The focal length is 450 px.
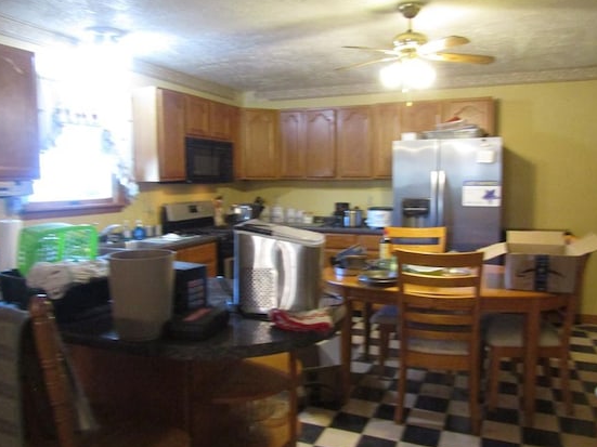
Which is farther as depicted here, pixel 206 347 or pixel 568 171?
pixel 568 171

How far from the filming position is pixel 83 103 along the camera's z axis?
3589mm

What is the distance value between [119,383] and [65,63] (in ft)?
9.11

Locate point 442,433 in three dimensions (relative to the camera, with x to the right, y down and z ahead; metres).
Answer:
(0.78, 1.14, 2.44)

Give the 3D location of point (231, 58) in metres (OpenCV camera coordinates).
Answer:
(-0.56, -1.37, 3.79)

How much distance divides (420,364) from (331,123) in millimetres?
3062

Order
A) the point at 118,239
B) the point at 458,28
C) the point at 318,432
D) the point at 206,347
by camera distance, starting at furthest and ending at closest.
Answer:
the point at 118,239 → the point at 458,28 → the point at 318,432 → the point at 206,347

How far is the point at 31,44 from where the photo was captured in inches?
123

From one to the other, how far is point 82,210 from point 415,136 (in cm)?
298

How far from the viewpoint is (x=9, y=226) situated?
2476 millimetres

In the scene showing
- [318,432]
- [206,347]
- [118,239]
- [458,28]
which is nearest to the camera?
[206,347]

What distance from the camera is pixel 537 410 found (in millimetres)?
2635

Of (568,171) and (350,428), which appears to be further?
(568,171)

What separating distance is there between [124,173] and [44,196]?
68 cm

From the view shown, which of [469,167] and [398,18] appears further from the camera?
[469,167]

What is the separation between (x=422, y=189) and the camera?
414 cm

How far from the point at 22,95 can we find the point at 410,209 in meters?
3.10

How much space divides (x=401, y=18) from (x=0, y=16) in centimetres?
247

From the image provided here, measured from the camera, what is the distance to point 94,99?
370 cm

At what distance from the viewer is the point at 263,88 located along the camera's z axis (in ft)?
16.7

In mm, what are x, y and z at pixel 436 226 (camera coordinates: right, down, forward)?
(1254, 29, 4081)

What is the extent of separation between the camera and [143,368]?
1504 millimetres

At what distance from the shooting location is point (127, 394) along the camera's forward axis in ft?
5.06
